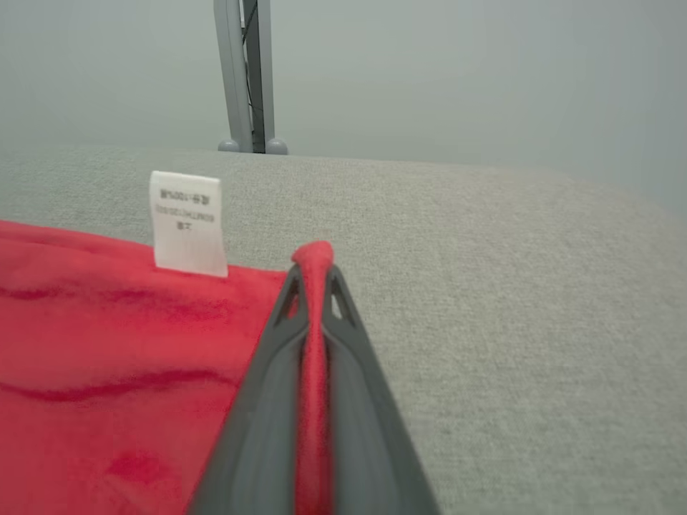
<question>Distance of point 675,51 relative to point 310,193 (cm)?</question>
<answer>~61.6 centimetres</answer>
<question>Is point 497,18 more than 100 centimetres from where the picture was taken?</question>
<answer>no</answer>
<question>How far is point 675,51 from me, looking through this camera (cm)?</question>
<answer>~52.0 centimetres</answer>
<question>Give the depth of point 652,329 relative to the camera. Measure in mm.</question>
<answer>~184 millimetres</answer>
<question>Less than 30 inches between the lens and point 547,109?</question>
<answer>yes</answer>
